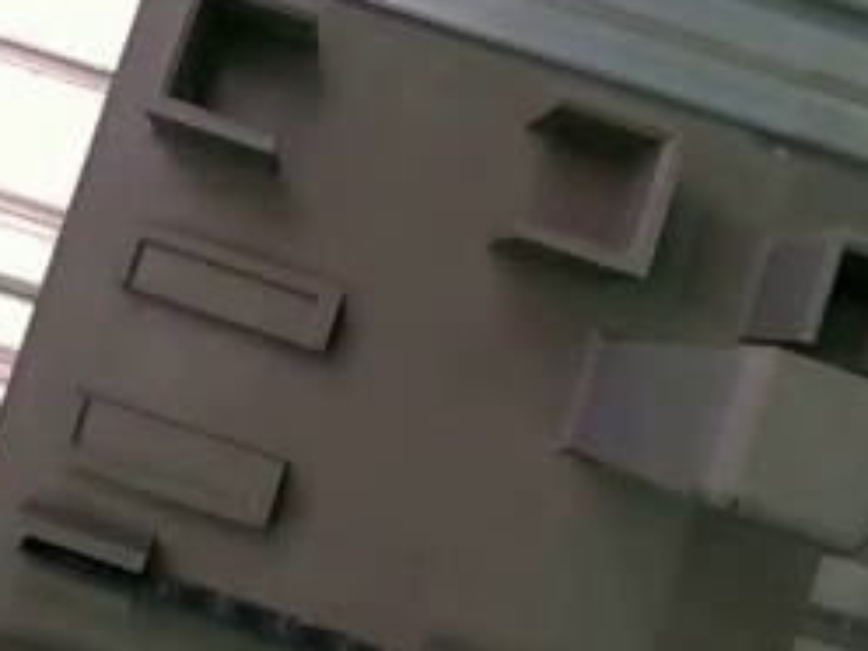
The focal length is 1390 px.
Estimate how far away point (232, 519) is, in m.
0.35
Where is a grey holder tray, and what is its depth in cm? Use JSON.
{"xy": [446, 379], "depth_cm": 36.3}
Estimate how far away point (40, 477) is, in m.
0.36
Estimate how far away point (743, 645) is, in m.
0.36
